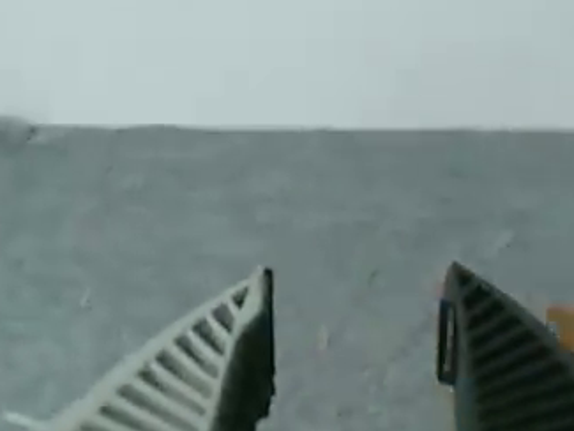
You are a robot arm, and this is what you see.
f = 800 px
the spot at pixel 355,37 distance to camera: 18.7 inches.
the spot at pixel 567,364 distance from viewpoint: 3.9 inches.
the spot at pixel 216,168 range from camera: 18.2 inches.
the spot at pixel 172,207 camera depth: 17.3 inches.
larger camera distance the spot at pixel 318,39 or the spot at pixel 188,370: The spot at pixel 318,39.
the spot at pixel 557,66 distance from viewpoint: 18.9 inches.
